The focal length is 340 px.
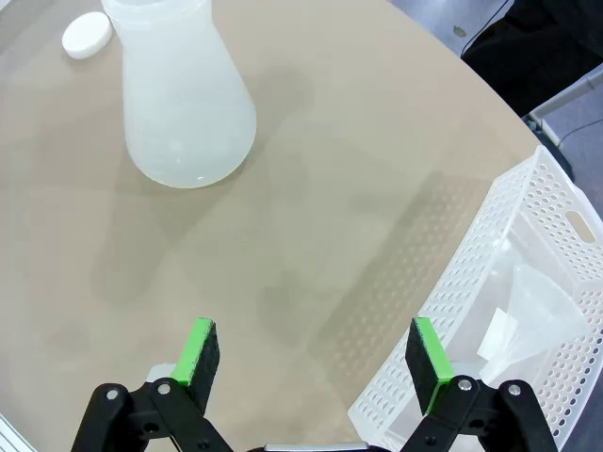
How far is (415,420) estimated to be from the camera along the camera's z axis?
0.878 ft

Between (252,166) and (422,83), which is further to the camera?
(422,83)

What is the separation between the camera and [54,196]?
23.8 centimetres

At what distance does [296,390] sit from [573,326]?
0.33 metres

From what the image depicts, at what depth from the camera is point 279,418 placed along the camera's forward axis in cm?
24.8

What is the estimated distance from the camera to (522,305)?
306mm

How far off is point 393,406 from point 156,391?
159 mm

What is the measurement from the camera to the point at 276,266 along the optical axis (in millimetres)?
265

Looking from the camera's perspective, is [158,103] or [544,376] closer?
[158,103]

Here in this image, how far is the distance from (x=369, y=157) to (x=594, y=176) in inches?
84.99

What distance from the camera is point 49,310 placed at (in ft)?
0.74

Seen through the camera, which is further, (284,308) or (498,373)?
(498,373)

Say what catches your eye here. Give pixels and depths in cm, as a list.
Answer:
- solutions (192, 160): 22.2 cm

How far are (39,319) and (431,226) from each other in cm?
35.7

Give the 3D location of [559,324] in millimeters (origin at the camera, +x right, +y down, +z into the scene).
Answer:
(305, 110, 314)

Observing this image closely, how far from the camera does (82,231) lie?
0.786 ft

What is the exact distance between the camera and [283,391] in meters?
0.25

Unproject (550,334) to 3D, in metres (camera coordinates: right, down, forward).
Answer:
(0.288, 0.119, 0.310)
